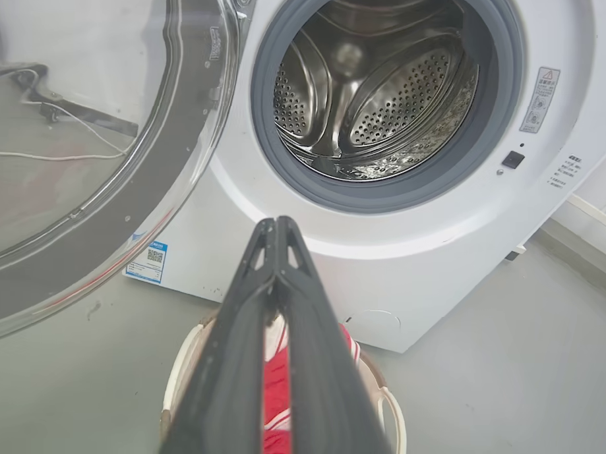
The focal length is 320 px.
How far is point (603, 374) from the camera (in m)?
0.891
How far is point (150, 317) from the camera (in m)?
0.605
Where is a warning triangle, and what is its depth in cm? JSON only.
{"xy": [548, 74], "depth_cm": 38.2}
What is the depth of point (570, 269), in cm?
137.3
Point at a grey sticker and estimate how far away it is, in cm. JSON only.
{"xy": [540, 100], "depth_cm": 40.0}
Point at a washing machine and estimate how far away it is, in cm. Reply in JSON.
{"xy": [410, 269], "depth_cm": 54.9}
